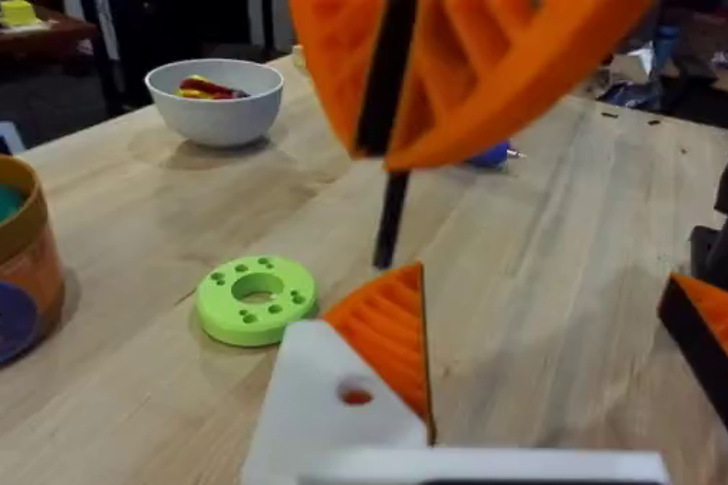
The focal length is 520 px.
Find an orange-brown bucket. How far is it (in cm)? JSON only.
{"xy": [13, 260], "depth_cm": 31.3}
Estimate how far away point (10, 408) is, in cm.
31.7
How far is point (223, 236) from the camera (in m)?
0.48
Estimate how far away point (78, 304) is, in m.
0.39
